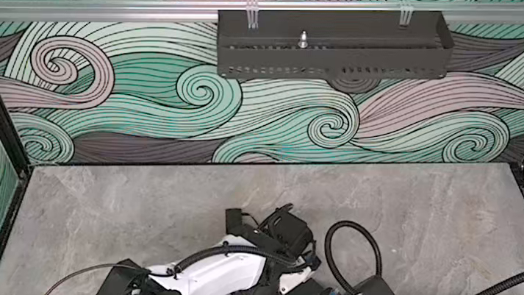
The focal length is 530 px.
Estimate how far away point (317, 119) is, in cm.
120.9
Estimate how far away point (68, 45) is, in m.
1.06
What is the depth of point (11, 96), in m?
1.15
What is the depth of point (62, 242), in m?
1.11
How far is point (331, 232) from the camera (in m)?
0.81
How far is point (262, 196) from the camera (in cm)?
119.3
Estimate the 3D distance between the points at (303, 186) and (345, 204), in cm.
10.5
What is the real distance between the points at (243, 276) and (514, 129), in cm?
86.1
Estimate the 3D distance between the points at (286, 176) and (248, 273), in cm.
55.9
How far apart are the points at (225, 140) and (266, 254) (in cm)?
58.5
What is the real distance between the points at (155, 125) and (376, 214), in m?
0.55
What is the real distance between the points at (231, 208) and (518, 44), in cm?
67.3
